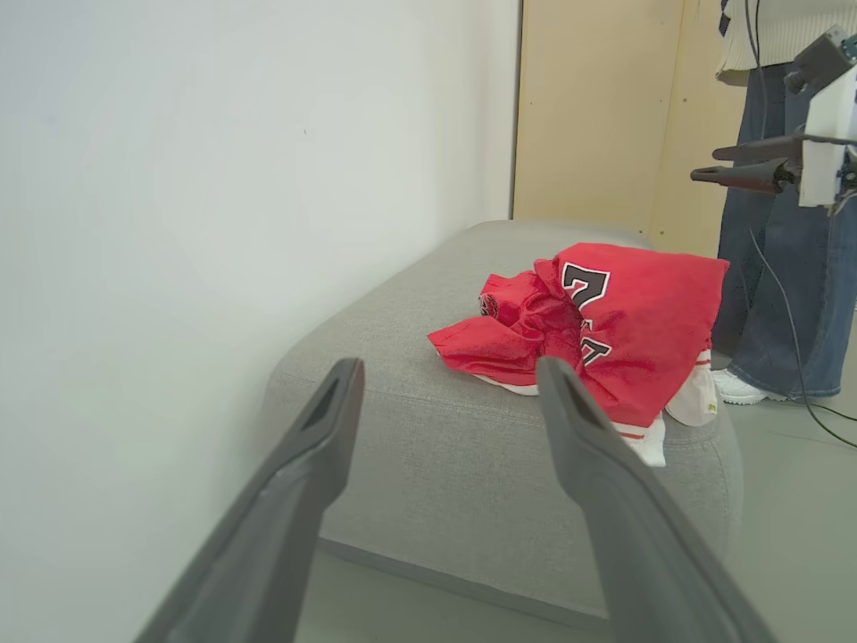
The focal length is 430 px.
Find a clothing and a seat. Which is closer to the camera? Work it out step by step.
Clothing: pixel (628, 313), depth: about 35.7 cm
Seat: pixel (423, 412), depth: about 45.1 cm
Depths: 35.7 < 45.1
Answer: clothing
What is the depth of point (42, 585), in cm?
38.6
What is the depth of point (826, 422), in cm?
87.3
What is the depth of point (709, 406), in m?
0.389
